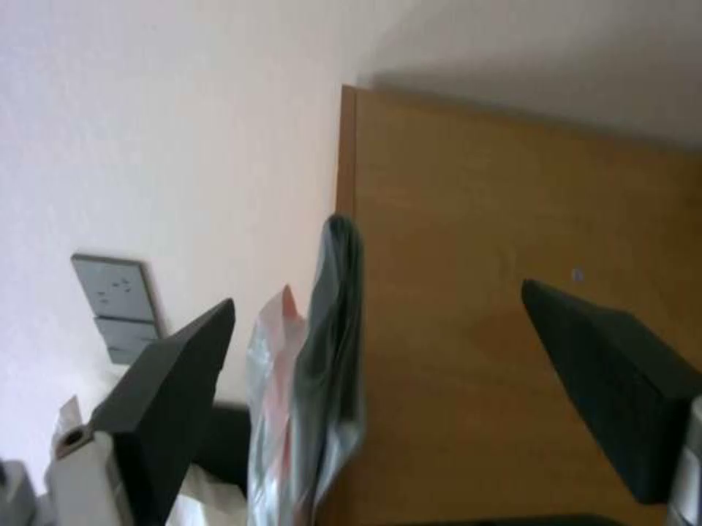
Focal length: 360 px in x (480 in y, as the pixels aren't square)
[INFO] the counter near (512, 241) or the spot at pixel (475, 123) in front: counter near (512, 241)
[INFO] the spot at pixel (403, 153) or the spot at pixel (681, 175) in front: spot at pixel (403, 153)
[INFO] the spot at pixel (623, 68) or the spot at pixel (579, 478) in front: spot at pixel (579, 478)
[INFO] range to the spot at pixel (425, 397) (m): 0.16
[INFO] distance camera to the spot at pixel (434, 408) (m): 0.16
